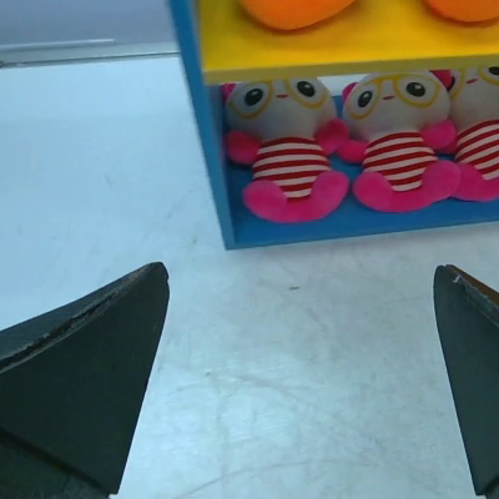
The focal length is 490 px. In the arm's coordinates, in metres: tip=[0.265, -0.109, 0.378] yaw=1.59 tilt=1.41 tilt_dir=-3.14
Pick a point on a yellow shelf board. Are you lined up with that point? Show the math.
Yellow shelf board: pixel (387, 31)
Where the gripper would land if lowered straight down: (282, 425)
Error right in the picture ≈ 0.055 m
Error up in the picture ≈ 0.215 m
Picture right, in the arm's axes = (cos(yaw), sin(yaw)) = (cos(1.59), sin(1.59)) = (-0.019, 1.000)
Picture up, in the arm's axes = (-sin(yaw), cos(yaw)) = (-1.000, -0.019)
Move = error right × picture right + error up × picture up = 0.055 × (-0.019, 1.000) + 0.215 × (-1.000, -0.019) = (-0.216, 0.051) m
Goal = tip + move = (0.265, -0.109) + (-0.216, 0.051) = (0.049, -0.058) m
Distance to move = √((-0.216)² + 0.051²) = 0.222 m
Lined up (within 0.02 m)? 0.222 ≥ 0.02, so no
